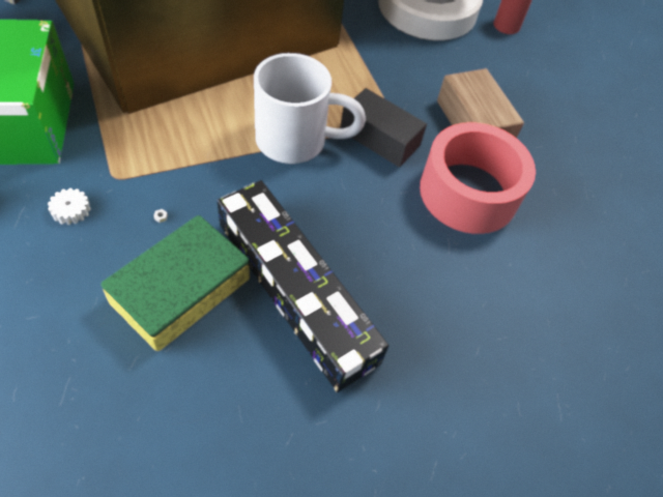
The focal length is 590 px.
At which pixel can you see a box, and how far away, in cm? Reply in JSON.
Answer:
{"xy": [10, 92], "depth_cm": 50.5}

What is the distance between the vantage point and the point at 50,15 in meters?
0.677

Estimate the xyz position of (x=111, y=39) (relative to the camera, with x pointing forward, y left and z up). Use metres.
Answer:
(0.531, 0.194, 0.184)

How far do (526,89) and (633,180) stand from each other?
16.1cm

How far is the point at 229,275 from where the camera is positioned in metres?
0.478

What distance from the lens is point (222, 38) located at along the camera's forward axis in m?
0.594

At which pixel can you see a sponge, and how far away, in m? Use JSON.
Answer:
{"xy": [176, 282], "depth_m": 0.470}

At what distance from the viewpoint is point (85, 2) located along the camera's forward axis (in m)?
0.528

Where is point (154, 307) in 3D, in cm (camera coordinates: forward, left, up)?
(45.7, 13.4, -4.5)

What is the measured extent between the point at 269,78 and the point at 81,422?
34.3cm

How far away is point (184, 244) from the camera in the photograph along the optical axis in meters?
0.490

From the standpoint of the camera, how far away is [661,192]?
61.4 centimetres

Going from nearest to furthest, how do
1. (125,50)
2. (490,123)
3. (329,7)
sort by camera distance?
1. (125,50)
2. (490,123)
3. (329,7)

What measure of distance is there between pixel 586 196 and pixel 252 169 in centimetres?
34.3

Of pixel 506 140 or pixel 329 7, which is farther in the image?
pixel 329 7

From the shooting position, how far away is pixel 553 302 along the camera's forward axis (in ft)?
1.729

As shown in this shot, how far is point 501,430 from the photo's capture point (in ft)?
1.505

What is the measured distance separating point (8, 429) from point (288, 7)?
455mm

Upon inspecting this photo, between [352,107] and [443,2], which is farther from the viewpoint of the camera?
[443,2]
